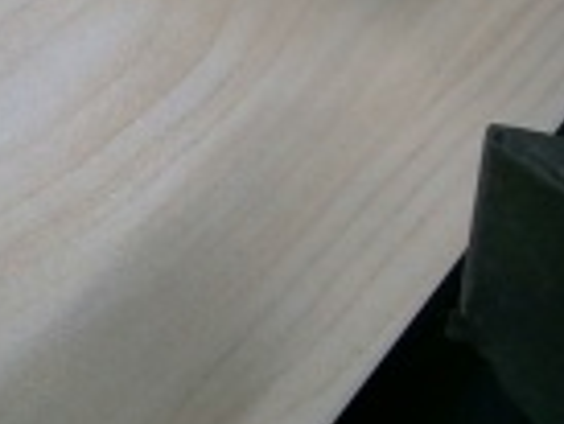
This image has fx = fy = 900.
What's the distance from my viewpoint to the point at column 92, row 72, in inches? 5.3 in.
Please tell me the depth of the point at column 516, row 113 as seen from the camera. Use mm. I'd estimate 166 mm.
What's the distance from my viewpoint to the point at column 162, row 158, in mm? The point at column 162, row 158 sits about 133 mm away.
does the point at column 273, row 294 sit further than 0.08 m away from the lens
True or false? True.
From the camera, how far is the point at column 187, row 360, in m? Looks like 0.123 m.
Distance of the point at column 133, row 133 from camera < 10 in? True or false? True.
